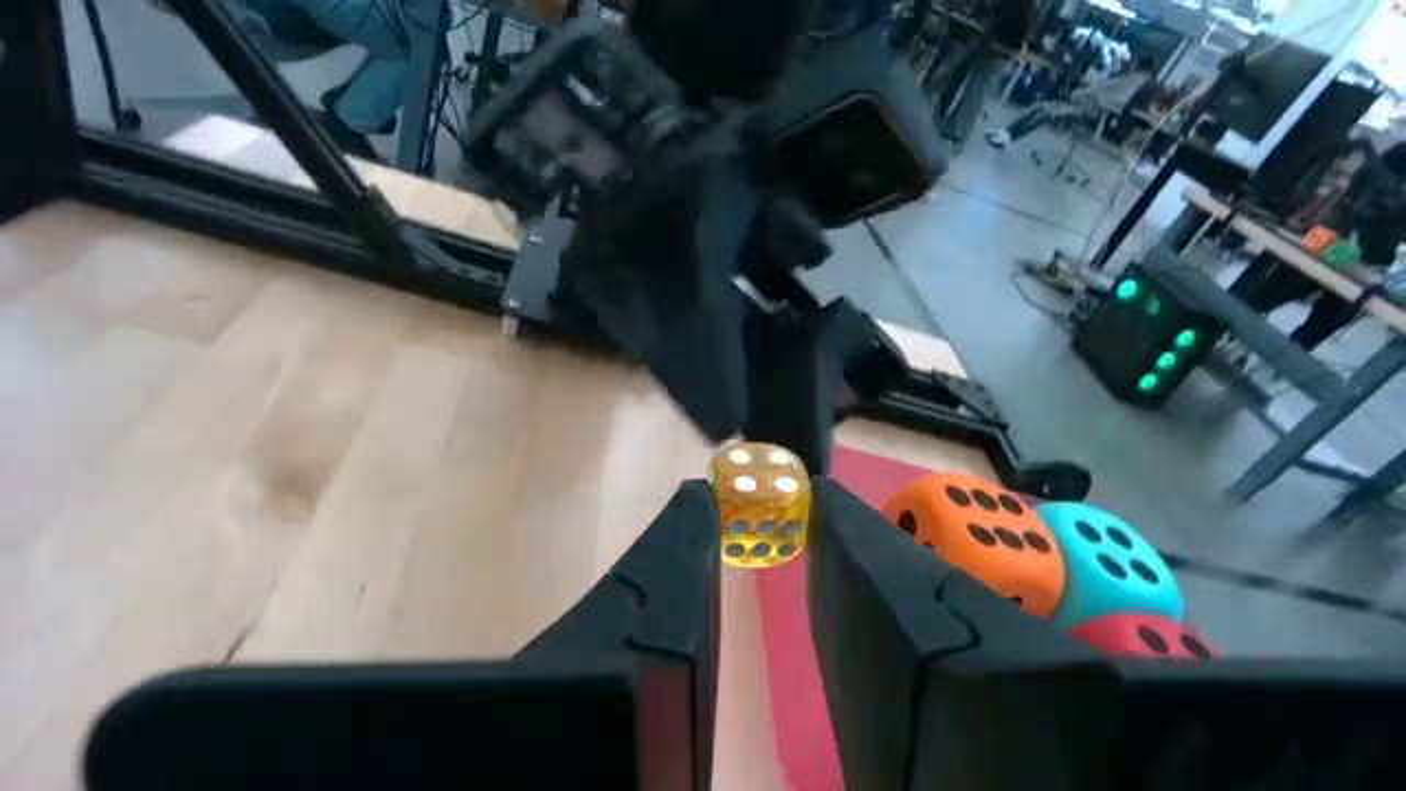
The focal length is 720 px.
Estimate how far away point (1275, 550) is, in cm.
254.5
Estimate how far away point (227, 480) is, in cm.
34.2
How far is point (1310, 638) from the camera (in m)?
2.164
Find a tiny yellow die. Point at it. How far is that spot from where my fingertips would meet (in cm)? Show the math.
Where the fingertips would meet: at (769, 511), depth ≈ 10.9 cm
Tiny yellow die: at (759, 480), depth ≈ 10.4 cm
Ahead = object depth - fingertip depth = 10.4 - 10.9 = -0.5 cm
Right of the fingertips ≈ -0.2 cm
Down from the fingertips ≈ -0.5 cm
Total distance = sqrt(ahead^2 + right^2 + down^2) = sqrt((-0.5)^2 + (-0.2)^2 + (-0.5)^2) = 0.7 cm
